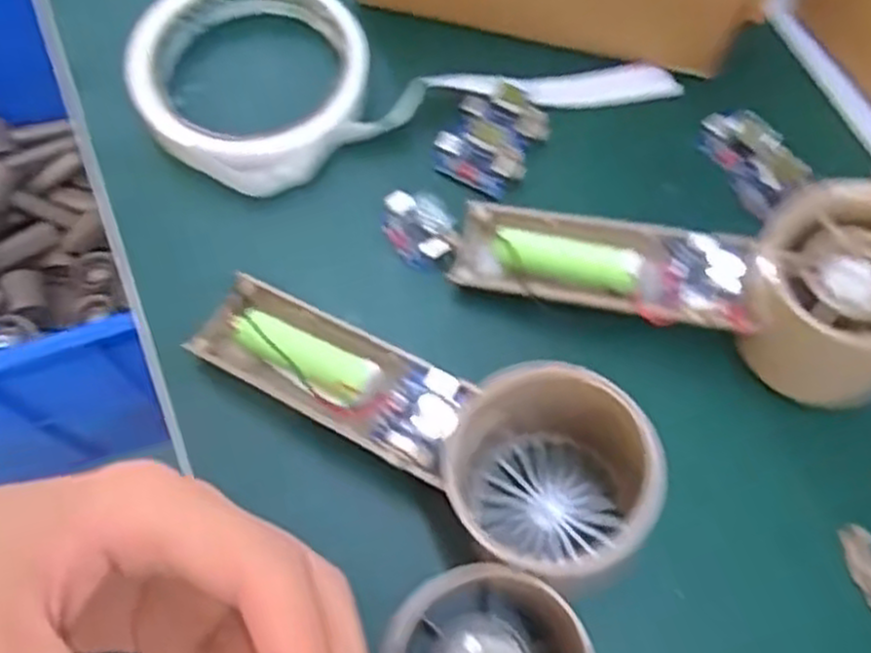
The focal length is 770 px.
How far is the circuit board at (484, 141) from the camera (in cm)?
31.2
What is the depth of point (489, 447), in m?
0.227
